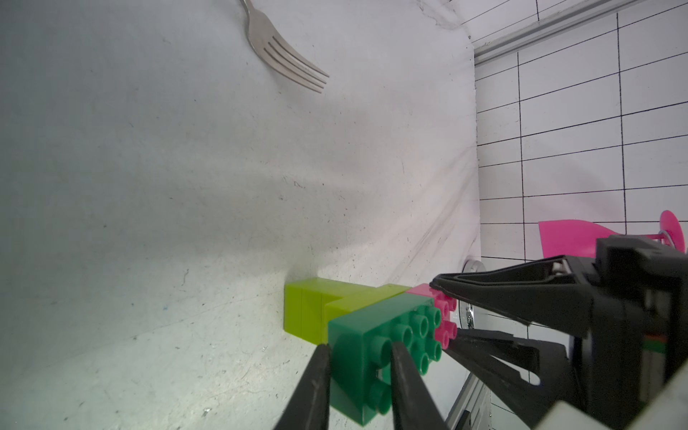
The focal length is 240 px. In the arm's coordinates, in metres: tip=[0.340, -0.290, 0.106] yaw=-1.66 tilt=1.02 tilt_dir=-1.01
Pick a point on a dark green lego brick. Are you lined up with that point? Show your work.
Dark green lego brick: pixel (405, 318)
Spot straight below the gripper: (356, 352)
Error right in the picture ≈ 0.023 m
Error up in the picture ≈ 0.008 m
Picture right, in the arm's axes = (cos(yaw), sin(yaw)) = (cos(-1.66), sin(-1.66)) = (-0.089, -0.996)
Picture up, in the arm's axes = (-sin(yaw), cos(yaw)) = (0.996, -0.089)
Move = error right · picture right + error up · picture up = 0.023 · (-0.089, -0.996) + 0.008 · (0.996, -0.089) = (0.006, -0.024) m
New position = tip + move = (0.340, -0.290) + (0.006, -0.024) = (0.346, -0.314) m
Length of the move = √(0.006² + (-0.024)²) = 0.025 m
Lined up (within 0.02 m)? 0.025 ≥ 0.02, so no
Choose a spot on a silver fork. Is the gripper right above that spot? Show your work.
Silver fork: pixel (271, 47)
Spot straight below the gripper: (356, 352)
Error right in the picture ≈ 0.010 m (as if seen from straight overhead; perspective puts the point's pixel left of the landing spot)
Error up in the picture ≈ 0.162 m
Picture right, in the arm's axes = (cos(yaw), sin(yaw)) = (cos(-1.66), sin(-1.66)) = (-0.089, -0.996)
Picture up, in the arm's axes = (-sin(yaw), cos(yaw)) = (0.996, -0.089)
Move = error right · picture right + error up · picture up = 0.010 · (-0.089, -0.996) + 0.162 · (0.996, -0.089) = (0.160, -0.024) m
New position = tip + move = (0.340, -0.290) + (0.160, -0.024) = (0.500, -0.314) m
Length of the move = √(0.160² + (-0.024)²) = 0.162 m
Lined up (within 0.02 m)? 0.162 ≥ 0.02, so no
